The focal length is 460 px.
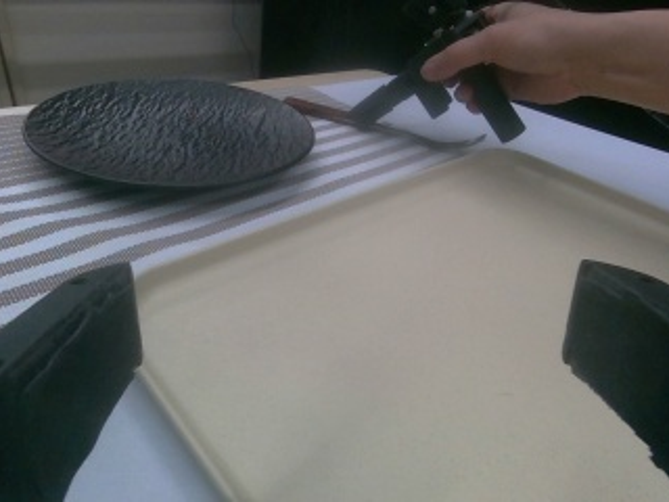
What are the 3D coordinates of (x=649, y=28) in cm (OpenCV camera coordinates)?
(21.9, -15.6, 33.0)

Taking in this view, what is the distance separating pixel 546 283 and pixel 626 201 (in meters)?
0.156

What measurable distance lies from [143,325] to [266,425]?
7.4cm

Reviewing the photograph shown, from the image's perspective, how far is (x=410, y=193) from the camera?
0.343 metres

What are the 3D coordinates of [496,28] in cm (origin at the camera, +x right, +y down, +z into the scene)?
(12.6, -17.5, 36.3)

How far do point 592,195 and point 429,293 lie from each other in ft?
0.731

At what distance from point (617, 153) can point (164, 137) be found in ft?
1.524

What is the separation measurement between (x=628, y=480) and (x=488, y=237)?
163 mm

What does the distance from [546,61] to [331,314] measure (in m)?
0.275

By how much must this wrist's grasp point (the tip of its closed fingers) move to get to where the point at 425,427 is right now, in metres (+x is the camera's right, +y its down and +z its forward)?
(0.033, 0.062, 0.066)

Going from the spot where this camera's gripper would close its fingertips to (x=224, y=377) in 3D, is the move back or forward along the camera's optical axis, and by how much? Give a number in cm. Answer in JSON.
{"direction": "forward", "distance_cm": 6.9}

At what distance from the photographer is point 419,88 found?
15.68 inches

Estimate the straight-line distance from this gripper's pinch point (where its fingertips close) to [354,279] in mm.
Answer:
136

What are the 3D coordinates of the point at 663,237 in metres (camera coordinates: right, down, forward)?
(0.242, -0.010, 0.349)

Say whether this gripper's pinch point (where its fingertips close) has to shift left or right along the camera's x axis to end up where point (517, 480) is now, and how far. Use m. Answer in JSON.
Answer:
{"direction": "right", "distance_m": 0.064}

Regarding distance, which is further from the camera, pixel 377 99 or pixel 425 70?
pixel 377 99

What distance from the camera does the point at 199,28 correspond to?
1.564 metres

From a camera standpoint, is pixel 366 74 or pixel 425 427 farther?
pixel 366 74

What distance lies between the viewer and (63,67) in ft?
4.326

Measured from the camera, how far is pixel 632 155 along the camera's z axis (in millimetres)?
507

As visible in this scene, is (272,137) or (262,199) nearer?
(262,199)

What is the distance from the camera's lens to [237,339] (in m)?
0.200

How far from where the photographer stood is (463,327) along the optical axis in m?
0.233

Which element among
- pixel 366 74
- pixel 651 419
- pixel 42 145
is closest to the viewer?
pixel 651 419

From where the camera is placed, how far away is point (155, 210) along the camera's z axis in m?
0.276

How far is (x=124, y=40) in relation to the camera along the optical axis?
1.410 metres

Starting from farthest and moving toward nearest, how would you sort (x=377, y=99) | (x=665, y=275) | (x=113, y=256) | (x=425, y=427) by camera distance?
(x=377, y=99) → (x=665, y=275) → (x=113, y=256) → (x=425, y=427)
